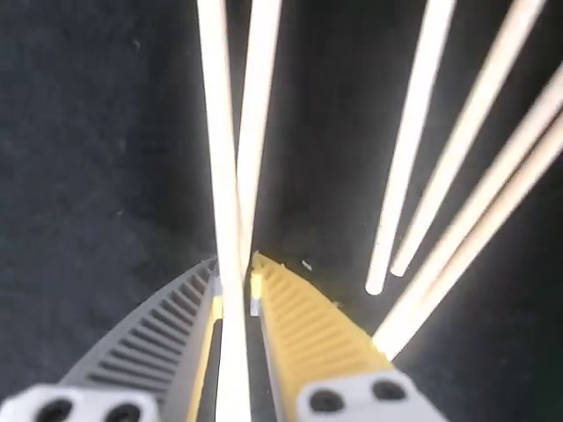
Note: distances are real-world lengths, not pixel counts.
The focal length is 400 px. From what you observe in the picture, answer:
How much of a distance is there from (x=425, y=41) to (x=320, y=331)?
0.267ft

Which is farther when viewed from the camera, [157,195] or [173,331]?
[157,195]

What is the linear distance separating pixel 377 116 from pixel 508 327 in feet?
0.32

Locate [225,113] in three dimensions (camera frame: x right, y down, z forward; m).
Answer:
(-0.012, -0.024, 0.105)

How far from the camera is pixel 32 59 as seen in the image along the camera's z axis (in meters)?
0.11

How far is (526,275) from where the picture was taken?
0.14 m

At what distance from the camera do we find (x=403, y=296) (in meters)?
0.14

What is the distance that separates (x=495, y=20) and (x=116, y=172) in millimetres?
118

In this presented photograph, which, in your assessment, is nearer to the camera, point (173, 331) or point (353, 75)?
point (173, 331)

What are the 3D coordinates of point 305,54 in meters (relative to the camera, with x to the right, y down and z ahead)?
(0.010, -0.042, 0.112)

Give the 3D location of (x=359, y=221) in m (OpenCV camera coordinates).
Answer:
(0.029, 0.005, 0.133)

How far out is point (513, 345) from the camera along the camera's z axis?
0.15 metres

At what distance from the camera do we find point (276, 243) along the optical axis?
0.449 feet

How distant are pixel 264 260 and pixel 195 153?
0.04 meters

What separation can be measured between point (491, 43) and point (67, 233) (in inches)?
5.62

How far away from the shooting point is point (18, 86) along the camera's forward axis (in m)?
0.12

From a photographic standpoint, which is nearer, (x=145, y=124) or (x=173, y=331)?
(x=173, y=331)

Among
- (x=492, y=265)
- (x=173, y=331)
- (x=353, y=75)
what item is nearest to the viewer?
(x=173, y=331)

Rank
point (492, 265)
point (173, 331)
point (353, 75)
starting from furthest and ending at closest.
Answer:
1. point (492, 265)
2. point (353, 75)
3. point (173, 331)

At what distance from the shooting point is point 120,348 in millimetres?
85

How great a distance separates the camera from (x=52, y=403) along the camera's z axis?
6.8 centimetres

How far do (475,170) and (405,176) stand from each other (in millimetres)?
22

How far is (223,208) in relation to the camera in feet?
0.37
